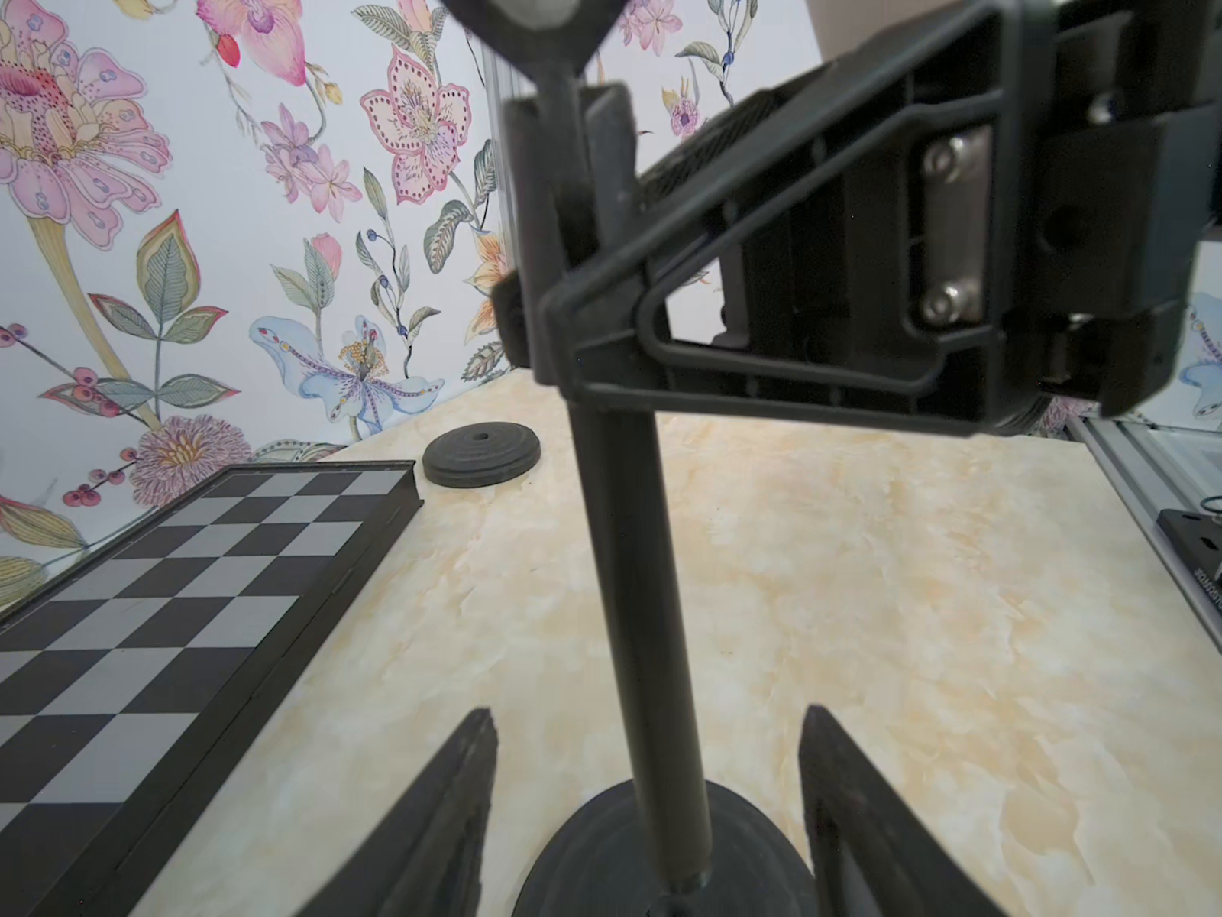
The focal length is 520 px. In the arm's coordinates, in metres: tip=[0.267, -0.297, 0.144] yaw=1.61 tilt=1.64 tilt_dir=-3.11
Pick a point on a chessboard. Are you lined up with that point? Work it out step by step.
Chessboard: pixel (100, 704)
Going straight down, the gripper lands at: (651, 738)
Offset right in the image ~ -0.242 m
Offset up in the image ~ 0.098 m
Image right, in the arm's axes = (cos(yaw), sin(yaw)) = (cos(1.61), sin(1.61)) = (-0.039, 0.999)
Image up, in the arm's axes = (-sin(yaw), cos(yaw)) = (-0.999, -0.039)
Move = offset right * image right + offset up * image up = -0.242 * (-0.039, 0.999) + 0.098 * (-0.999, -0.039) = (-0.088, -0.246) m
New position = tip + move = (0.267, -0.297) + (-0.088, -0.246) = (0.179, -0.543) m
Distance to move = sqrt((-0.088)**2 + (-0.246)**2) = 0.261 m
Lined up (within 0.02 m)? 0.261 >= 0.02, so no
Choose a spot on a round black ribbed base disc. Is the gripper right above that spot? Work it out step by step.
Round black ribbed base disc: pixel (482, 453)
Going straight down, the gripper lands at: (651, 738)
Offset right in the image ~ -0.158 m
Offset up in the image ~ 0.373 m
Image right, in the arm's axes = (cos(yaw), sin(yaw)) = (cos(1.61), sin(1.61)) = (-0.039, 0.999)
Image up, in the arm's axes = (-sin(yaw), cos(yaw)) = (-0.999, -0.039)
Move = offset right * image right + offset up * image up = -0.158 * (-0.039, 0.999) + 0.373 * (-0.999, -0.039) = (-0.366, -0.172) m
New position = tip + move = (0.267, -0.297) + (-0.366, -0.172) = (-0.099, -0.469) m
Distance to move = sqrt((-0.366)**2 + (-0.172)**2) = 0.404 m
Lined up (within 0.02 m)? 0.404 >= 0.02, so no
